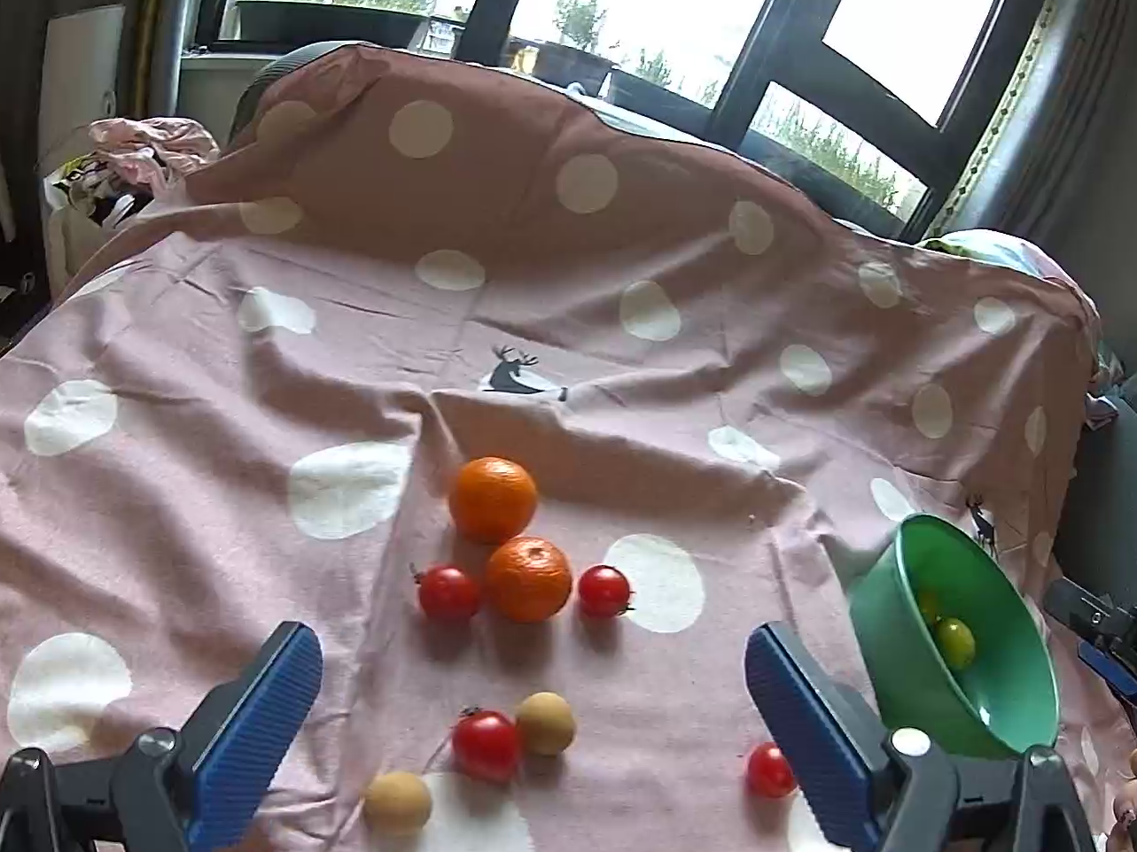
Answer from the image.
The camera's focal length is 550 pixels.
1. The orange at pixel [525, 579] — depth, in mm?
Its depth is about 251 mm.
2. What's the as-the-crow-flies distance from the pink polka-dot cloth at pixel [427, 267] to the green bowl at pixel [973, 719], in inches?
That's roughly 21.8 in.
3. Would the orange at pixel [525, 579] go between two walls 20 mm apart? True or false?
False
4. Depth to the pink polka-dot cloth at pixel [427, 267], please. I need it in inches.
It's about 19.3 in away.
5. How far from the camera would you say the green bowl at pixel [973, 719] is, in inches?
Estimated at 7.8 in.
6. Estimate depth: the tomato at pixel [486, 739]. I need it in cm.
It's roughly 19.9 cm from the lens.
